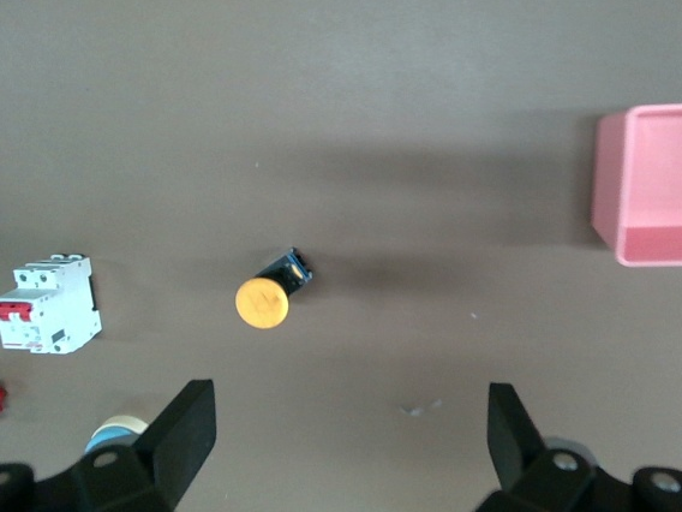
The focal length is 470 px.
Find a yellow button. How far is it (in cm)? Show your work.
Location: (259, 301)
Opposite edges: (251, 280), (273, 326)
Apparent span = sqrt((273 - 251)^2 + (326 - 280)^2) = 51 px
Physical span: about 3.7 cm
Distance = focal length * physical span / apparent span = 470 * 3.7 / 51 = 34.1 cm
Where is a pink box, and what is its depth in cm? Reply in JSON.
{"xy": [681, 170], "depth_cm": 37.2}
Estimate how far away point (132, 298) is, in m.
0.43
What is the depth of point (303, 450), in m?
0.46
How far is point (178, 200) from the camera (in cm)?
40.4
